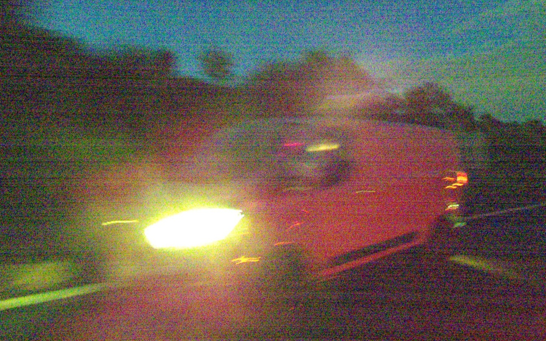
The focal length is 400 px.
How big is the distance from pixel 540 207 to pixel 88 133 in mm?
16308

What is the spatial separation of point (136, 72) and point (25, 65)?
530 centimetres

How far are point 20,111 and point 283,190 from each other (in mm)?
14265

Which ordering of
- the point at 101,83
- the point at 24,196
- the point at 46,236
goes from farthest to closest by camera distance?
the point at 101,83 → the point at 24,196 → the point at 46,236

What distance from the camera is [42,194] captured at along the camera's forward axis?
1103 centimetres

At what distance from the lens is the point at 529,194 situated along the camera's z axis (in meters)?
20.1

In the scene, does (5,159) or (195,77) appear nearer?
(5,159)

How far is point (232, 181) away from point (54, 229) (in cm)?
592

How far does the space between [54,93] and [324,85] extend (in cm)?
2076

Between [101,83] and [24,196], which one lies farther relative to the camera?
[101,83]

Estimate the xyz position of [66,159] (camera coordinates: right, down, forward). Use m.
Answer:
(-6.80, -0.33, 13.18)

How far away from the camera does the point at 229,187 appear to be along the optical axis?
4137 millimetres

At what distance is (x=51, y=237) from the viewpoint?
25.8ft

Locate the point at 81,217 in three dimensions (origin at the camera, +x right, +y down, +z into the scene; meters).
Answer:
(-4.32, 1.01, 9.07)

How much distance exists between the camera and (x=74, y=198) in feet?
36.3

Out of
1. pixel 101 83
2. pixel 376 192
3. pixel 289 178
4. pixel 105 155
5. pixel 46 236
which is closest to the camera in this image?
pixel 289 178

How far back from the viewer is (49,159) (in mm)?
12745

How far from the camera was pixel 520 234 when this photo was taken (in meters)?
8.66

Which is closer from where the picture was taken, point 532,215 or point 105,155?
point 532,215

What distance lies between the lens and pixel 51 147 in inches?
530

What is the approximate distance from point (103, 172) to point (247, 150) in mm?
9852

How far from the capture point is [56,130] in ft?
48.4

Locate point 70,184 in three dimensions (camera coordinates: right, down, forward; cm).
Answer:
(-590, 38, 1171)
